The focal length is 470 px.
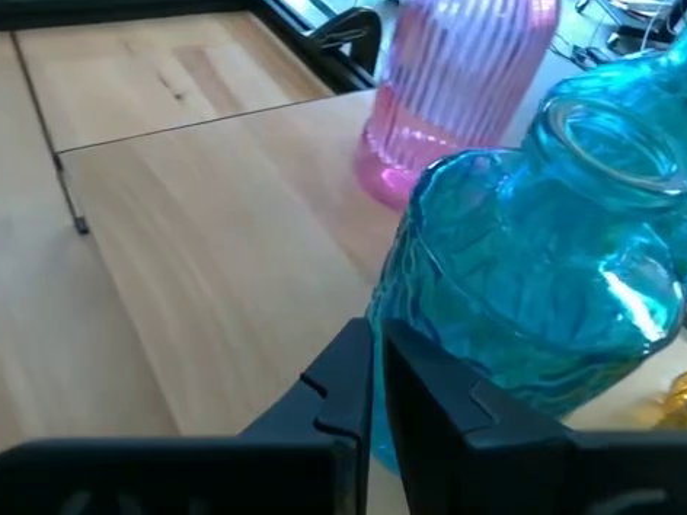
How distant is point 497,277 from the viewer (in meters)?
0.096

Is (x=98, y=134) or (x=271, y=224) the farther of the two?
(x=98, y=134)

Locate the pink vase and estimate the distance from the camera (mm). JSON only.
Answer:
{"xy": [454, 67], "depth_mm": 177}

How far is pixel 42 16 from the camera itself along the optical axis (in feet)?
1.151

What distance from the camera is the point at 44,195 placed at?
249 millimetres

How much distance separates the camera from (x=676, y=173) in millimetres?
101

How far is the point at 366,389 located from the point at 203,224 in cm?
14.5

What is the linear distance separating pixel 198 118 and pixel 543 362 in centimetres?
28.5

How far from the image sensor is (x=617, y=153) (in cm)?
10.1

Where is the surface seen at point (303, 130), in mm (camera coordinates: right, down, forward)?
(-21, -68, 252)

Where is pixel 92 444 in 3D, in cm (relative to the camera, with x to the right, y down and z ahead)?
(-1.9, 1.4, 3.5)

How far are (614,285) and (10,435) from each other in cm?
20.4

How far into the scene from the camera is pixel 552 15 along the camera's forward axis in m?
0.174

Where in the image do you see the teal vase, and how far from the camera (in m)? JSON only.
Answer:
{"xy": [547, 271], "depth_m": 0.096}

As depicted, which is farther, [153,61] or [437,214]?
[153,61]

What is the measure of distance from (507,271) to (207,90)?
0.988 ft

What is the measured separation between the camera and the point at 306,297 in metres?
0.184

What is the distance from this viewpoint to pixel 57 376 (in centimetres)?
19.0

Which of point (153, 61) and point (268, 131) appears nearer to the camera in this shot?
point (268, 131)
